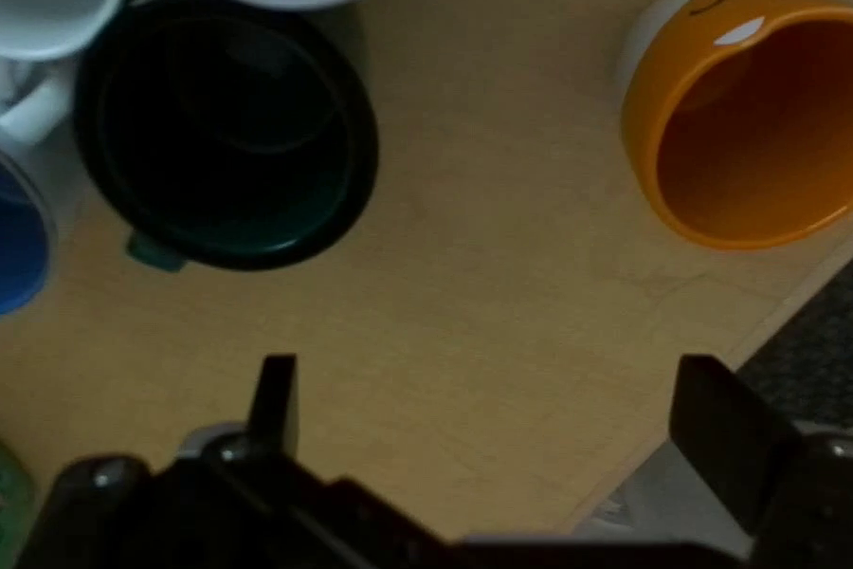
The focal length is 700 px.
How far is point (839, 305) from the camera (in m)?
1.293
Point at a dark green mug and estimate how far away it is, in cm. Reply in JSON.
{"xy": [226, 120], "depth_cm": 31.6}
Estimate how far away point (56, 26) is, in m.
0.230
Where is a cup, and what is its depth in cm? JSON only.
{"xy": [778, 101], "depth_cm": 27.6}
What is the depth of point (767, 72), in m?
0.285
